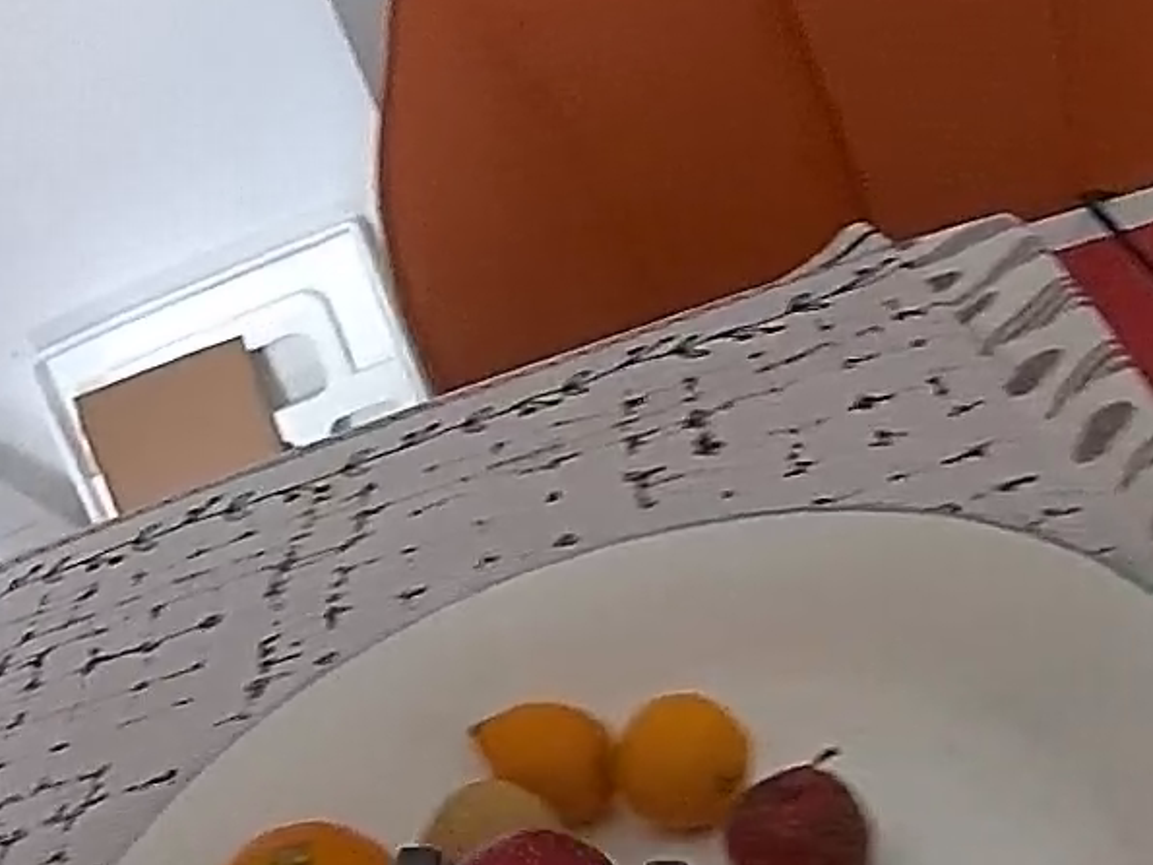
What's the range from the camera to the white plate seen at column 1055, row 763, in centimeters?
About 22.6 centimeters from the camera.
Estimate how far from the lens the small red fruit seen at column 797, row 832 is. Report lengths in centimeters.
Roughly 23.3 centimeters.
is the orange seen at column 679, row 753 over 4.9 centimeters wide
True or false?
False
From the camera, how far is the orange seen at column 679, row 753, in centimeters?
25.8 centimeters or so.
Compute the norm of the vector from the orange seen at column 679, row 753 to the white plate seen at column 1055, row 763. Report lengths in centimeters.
Around 6.8 centimeters.
